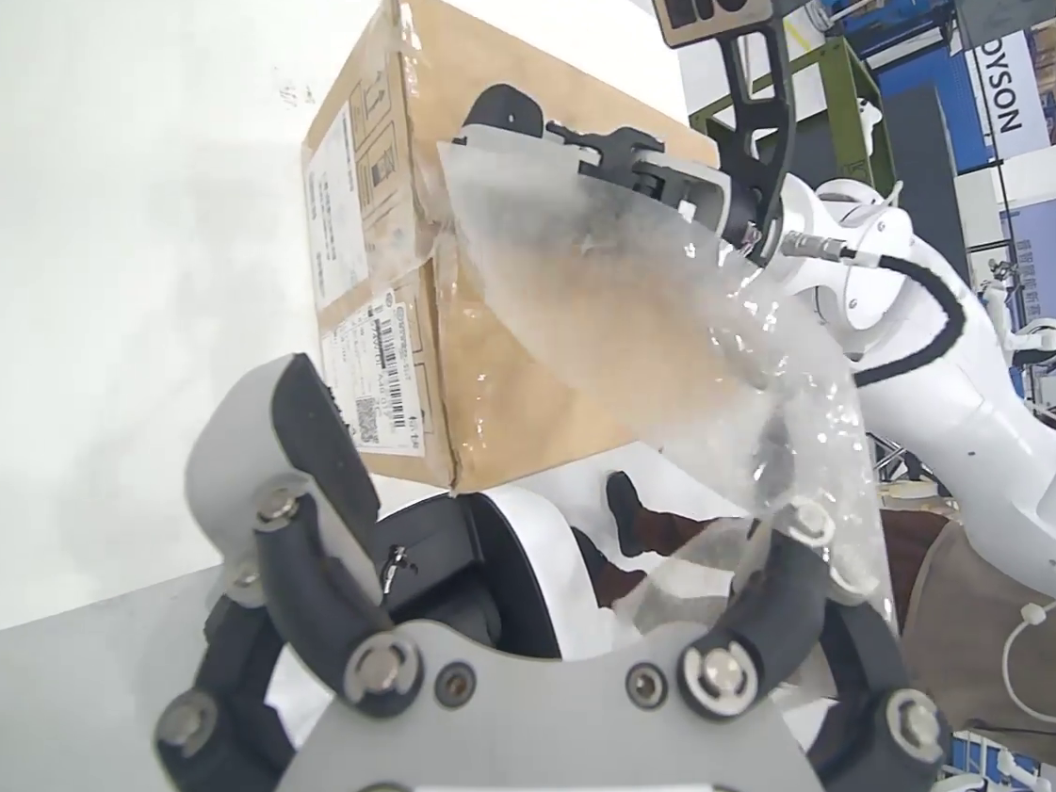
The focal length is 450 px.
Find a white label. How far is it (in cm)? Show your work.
Pixel: (368, 351)
Edge pixels: (360, 309), (382, 453)
Size in pixels = sqrt((382 - 360)^2 + (453 - 309)^2) = 146 px
Actual size: about 8.2 cm
Depth = focal length * actual size / size in pixels = 450 * 8.2 / 146 = 25.3 cm
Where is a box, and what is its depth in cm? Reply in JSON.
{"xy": [440, 396], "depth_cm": 20.1}
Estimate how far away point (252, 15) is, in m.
0.30
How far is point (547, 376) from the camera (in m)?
0.24
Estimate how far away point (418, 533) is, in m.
0.76
